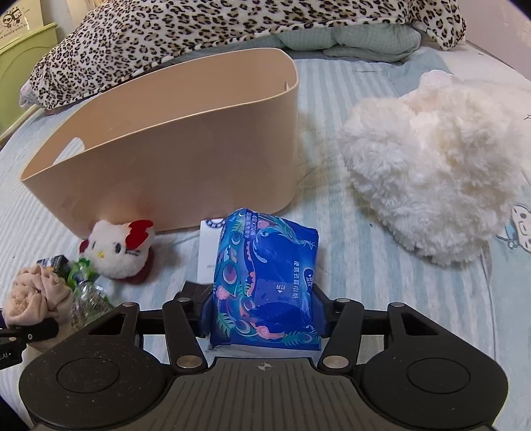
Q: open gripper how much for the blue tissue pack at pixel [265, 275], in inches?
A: About 2.1 inches
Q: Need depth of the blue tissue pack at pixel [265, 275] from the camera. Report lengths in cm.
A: About 12.4 centimeters
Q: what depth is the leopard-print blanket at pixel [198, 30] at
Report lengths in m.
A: About 0.444 meters
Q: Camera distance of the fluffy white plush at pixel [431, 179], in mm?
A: About 145 millimeters
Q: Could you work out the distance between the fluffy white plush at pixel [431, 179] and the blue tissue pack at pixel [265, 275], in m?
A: About 0.134 meters
